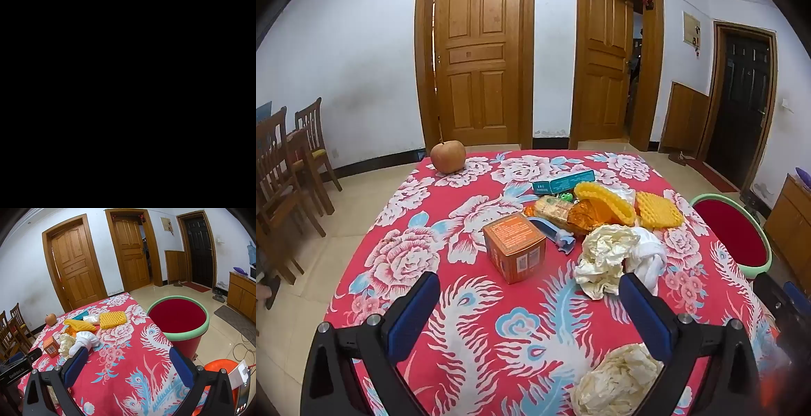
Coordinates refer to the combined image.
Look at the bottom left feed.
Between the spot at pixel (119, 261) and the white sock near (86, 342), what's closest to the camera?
The white sock near (86, 342).
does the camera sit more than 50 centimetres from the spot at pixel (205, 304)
Yes.
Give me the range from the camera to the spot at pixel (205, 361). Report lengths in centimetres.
55.7 centimetres.
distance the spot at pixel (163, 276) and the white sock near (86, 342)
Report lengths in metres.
2.403 metres.
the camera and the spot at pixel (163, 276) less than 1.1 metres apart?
No.
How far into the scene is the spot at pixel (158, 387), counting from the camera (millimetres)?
127 millimetres.
